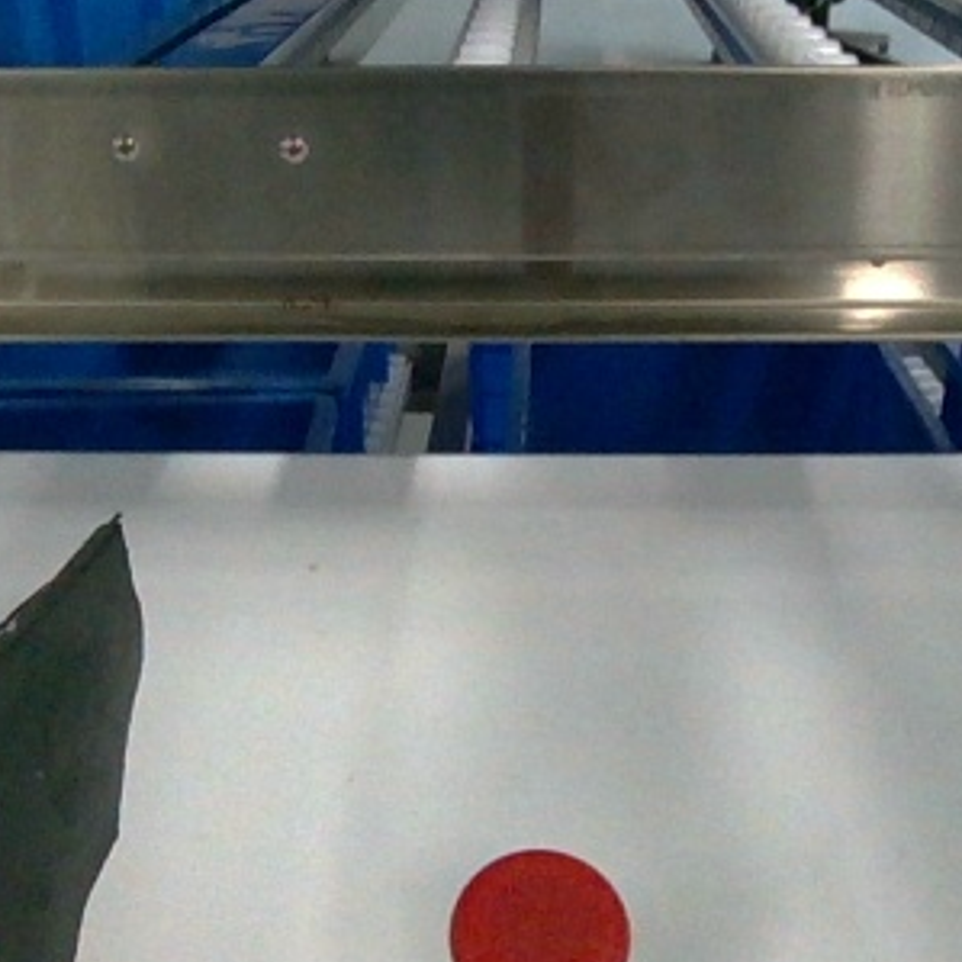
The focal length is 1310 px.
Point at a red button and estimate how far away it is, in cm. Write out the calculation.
Location: (538, 937)
Edge pixels: (452, 957), (629, 957)
Apparent span = 629 - 452 = 177 px
Physical span: about 3.7 cm
Depth = focal length * physical span / apparent span = 1310 * 3.7 / 177 = 27.4 cm
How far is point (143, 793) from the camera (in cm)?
39.1
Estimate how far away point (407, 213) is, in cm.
42.6
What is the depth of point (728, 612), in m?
0.459
